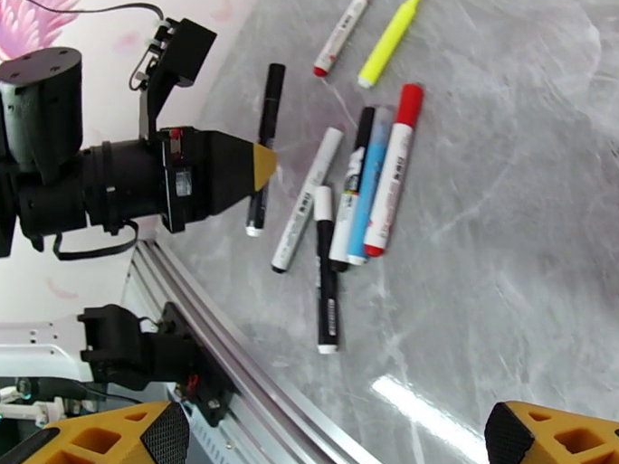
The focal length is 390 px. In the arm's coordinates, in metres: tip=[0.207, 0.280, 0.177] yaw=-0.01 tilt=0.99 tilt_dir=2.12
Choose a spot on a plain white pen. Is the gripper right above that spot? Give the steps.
Plain white pen: at (308, 199)
Spot straight below the gripper: (507, 375)
Offset right in the image ~ -0.162 m
Offset up in the image ~ 0.160 m
Image right, in the arm's axes = (cos(yaw), sin(yaw)) = (cos(-0.01), sin(-0.01)) = (1.000, -0.010)
Image up, in the arm's axes = (-sin(yaw), cos(yaw)) = (0.010, 1.000)
Move = offset right * image right + offset up * image up = -0.162 * (1.000, -0.010) + 0.160 * (0.010, 1.000) = (-0.160, 0.162) m
Target = tip + move = (0.207, 0.280) + (-0.160, 0.162) = (0.047, 0.442) m
Distance to move = sqrt((-0.160)**2 + 0.162**2) = 0.228 m
Lined up (within 0.02 m)? 0.228 >= 0.02, so no
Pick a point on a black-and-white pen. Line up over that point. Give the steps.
Black-and-white pen: at (351, 173)
Spot straight below the gripper: (507, 375)
Offset right in the image ~ -0.109 m
Offset up in the image ~ 0.168 m
Image right, in the arm's axes = (cos(yaw), sin(yaw)) = (cos(-0.01), sin(-0.01)) = (1.000, -0.010)
Image up, in the arm's axes = (-sin(yaw), cos(yaw)) = (0.010, 1.000)
Move = offset right * image right + offset up * image up = -0.109 * (1.000, -0.010) + 0.168 * (0.010, 1.000) = (-0.107, 0.169) m
Target = tip + move = (0.207, 0.280) + (-0.107, 0.169) = (0.100, 0.449) m
Distance to move = sqrt((-0.107)**2 + 0.169**2) = 0.200 m
Already lined up (within 0.02 m)? 0.200 >= 0.02, so no
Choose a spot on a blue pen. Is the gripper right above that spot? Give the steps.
Blue pen: at (367, 187)
Spot straight below the gripper: (507, 375)
Offset right in the image ~ -0.094 m
Offset up in the image ~ 0.150 m
Image right, in the arm's axes = (cos(yaw), sin(yaw)) = (cos(-0.01), sin(-0.01)) = (1.000, -0.010)
Image up, in the arm's axes = (-sin(yaw), cos(yaw)) = (0.010, 1.000)
Move = offset right * image right + offset up * image up = -0.094 * (1.000, -0.010) + 0.150 * (0.010, 1.000) = (-0.092, 0.151) m
Target = tip + move = (0.207, 0.280) + (-0.092, 0.151) = (0.115, 0.431) m
Distance to move = sqrt((-0.092)**2 + 0.151**2) = 0.177 m
Lined up (within 0.02 m)? 0.177 >= 0.02, so no
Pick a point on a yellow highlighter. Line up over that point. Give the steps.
Yellow highlighter: at (390, 27)
Spot straight below the gripper: (507, 375)
Offset right in the image ~ -0.052 m
Offset up in the image ~ 0.311 m
Image right, in the arm's axes = (cos(yaw), sin(yaw)) = (cos(-0.01), sin(-0.01)) = (1.000, -0.010)
Image up, in the arm's axes = (-sin(yaw), cos(yaw)) = (0.010, 1.000)
Move = offset right * image right + offset up * image up = -0.052 * (1.000, -0.010) + 0.311 * (0.010, 1.000) = (-0.049, 0.312) m
Target = tip + move = (0.207, 0.280) + (-0.049, 0.312) = (0.158, 0.592) m
Distance to move = sqrt((-0.049)**2 + 0.312**2) = 0.316 m
Already lined up (within 0.02 m)? 0.316 >= 0.02, so no
